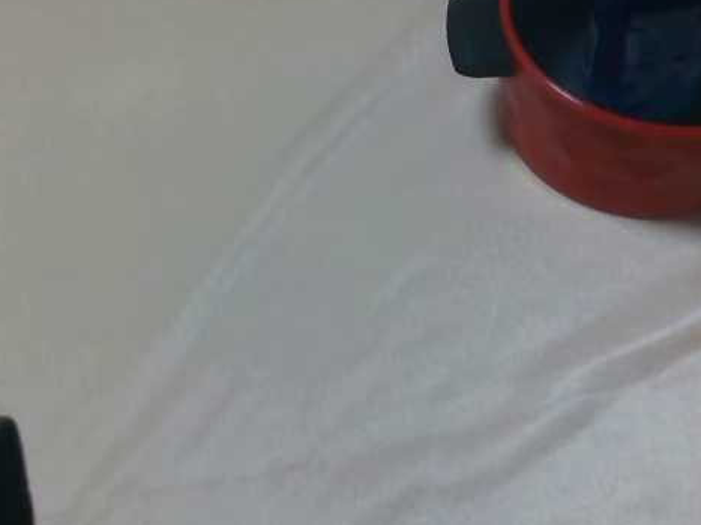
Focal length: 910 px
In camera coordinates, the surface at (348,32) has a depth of 0.494 m.
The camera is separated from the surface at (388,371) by 0.391 m.
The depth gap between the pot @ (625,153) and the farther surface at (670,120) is 0.059 m.
